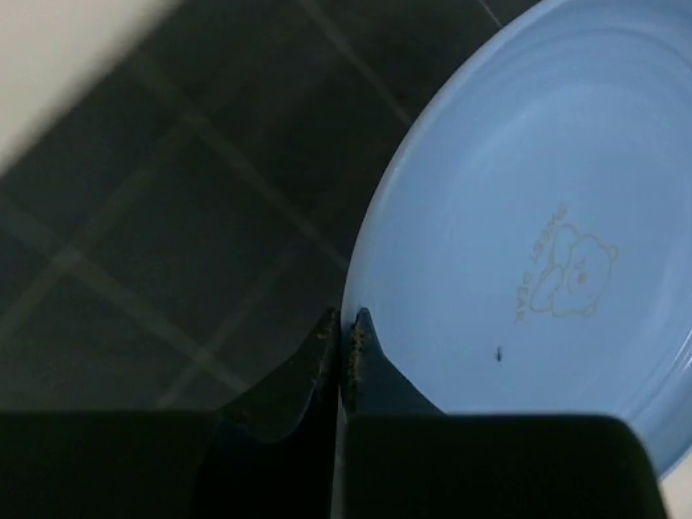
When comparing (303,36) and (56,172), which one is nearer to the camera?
(56,172)

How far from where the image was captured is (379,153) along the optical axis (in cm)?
32.7

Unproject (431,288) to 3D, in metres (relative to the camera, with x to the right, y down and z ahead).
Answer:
(0.027, 0.009, 0.161)

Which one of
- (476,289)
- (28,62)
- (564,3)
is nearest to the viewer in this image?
(564,3)

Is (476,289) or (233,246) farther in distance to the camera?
(233,246)

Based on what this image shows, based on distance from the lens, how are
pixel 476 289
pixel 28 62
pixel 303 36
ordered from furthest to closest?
pixel 303 36, pixel 28 62, pixel 476 289

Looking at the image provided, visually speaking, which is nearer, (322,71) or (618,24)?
(618,24)

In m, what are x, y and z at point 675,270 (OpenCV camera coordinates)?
(0.135, 0.004, 0.205)

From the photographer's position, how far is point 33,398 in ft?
0.899

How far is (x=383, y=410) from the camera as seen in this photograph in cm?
8.0

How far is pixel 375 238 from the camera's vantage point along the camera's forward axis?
5.34 inches

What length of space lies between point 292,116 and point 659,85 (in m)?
0.197

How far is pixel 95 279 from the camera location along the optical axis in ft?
0.912

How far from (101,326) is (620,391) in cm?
25.8

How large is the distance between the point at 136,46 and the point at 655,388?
0.299m

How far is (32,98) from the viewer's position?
258mm

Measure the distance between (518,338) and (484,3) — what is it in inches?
9.88

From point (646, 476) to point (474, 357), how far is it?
15.4 centimetres

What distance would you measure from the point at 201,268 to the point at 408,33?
19.2 centimetres

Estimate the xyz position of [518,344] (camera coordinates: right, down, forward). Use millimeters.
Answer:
(64, 31, 189)

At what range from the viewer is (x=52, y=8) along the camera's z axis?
25.6 centimetres

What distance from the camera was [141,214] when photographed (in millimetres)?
282

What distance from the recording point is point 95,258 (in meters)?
0.277
